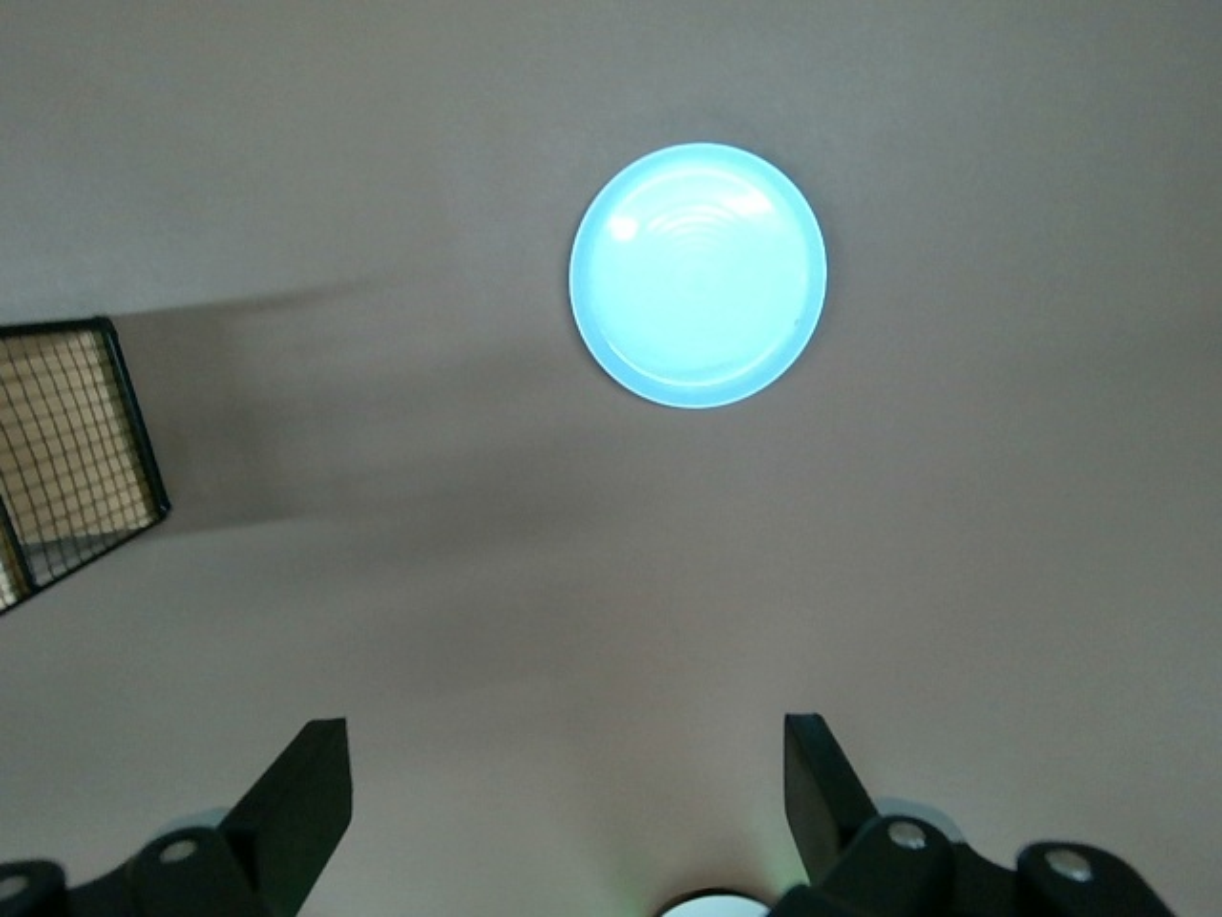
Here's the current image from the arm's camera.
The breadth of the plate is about 19 centimeters.
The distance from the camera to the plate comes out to 54 centimeters.
